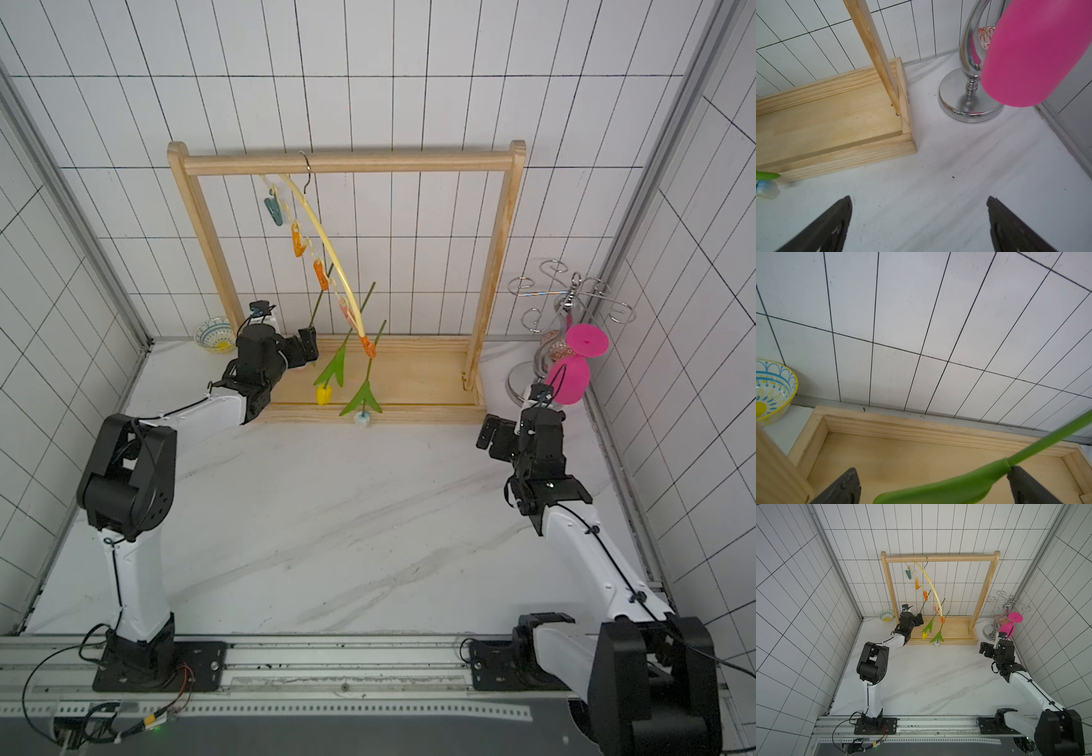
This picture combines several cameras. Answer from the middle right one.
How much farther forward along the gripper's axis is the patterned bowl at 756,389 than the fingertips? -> About 0.145 m
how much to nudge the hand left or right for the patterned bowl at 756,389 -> Left by 0.268 m
